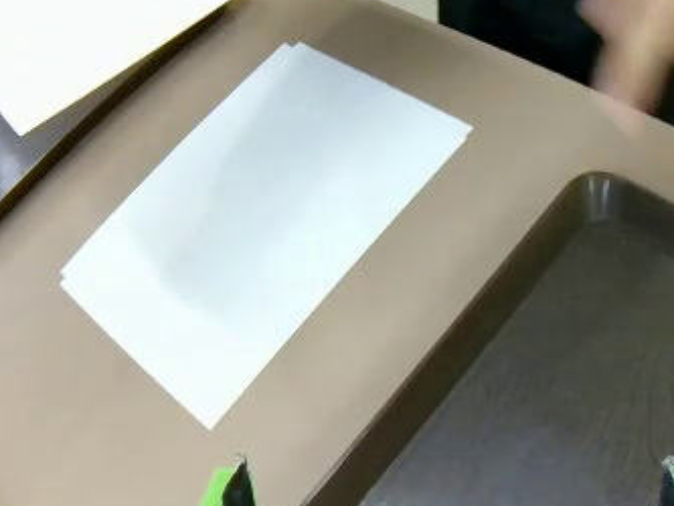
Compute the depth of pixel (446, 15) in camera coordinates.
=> Pixel (446, 15) has a depth from the camera of 32.3 inches.
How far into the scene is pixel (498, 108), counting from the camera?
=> The estimated depth of pixel (498, 108) from the camera is 22.6 inches.
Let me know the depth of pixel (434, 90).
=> The picture puts pixel (434, 90) at a depth of 23.7 inches.
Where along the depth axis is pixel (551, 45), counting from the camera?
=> In this image, the depth of pixel (551, 45) is roughly 28.9 inches.
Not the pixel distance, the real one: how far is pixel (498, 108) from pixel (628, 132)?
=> Going straight from pixel (498, 108) to pixel (628, 132) covers 4.2 inches.
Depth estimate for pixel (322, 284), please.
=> In this image, the depth of pixel (322, 284) is roughly 20.8 inches.
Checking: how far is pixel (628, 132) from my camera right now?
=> The estimated depth of pixel (628, 132) from the camera is 20.8 inches.
